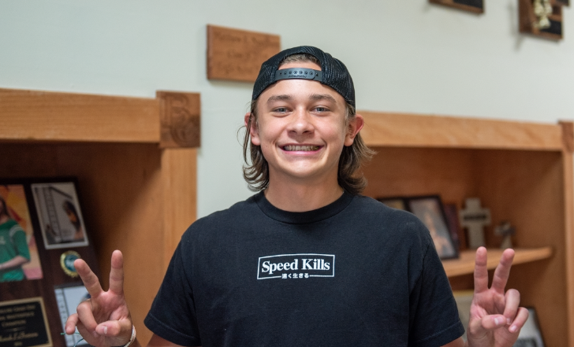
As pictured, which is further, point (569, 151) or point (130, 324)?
point (569, 151)

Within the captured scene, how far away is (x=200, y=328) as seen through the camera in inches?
44.9

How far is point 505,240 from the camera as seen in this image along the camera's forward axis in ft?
8.37

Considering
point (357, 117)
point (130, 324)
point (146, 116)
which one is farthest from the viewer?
point (146, 116)

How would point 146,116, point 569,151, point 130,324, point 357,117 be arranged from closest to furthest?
point 130,324 < point 357,117 < point 146,116 < point 569,151

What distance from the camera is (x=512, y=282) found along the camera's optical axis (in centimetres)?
260

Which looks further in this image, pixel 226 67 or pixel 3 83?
pixel 226 67

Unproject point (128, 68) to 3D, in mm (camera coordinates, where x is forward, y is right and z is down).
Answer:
(1436, -362, -242)

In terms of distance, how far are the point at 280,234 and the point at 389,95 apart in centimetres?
92

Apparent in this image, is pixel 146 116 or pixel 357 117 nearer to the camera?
pixel 357 117

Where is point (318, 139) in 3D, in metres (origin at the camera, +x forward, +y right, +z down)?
(1.10, 0.06, -0.06)

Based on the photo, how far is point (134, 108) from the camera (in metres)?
1.42

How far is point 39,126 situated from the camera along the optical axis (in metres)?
1.30

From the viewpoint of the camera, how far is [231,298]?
43.3 inches

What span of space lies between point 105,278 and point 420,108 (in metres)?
1.08

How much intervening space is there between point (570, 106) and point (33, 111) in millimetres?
2000

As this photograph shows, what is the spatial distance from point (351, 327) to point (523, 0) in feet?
5.53

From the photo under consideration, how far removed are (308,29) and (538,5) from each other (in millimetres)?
1019

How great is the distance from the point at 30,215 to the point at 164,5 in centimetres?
61

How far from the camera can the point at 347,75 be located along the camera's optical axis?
3.86 feet

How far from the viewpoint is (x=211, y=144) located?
1566mm

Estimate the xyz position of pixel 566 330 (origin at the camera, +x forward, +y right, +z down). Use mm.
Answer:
(2380, 1088, 611)

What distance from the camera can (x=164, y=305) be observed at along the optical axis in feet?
3.83
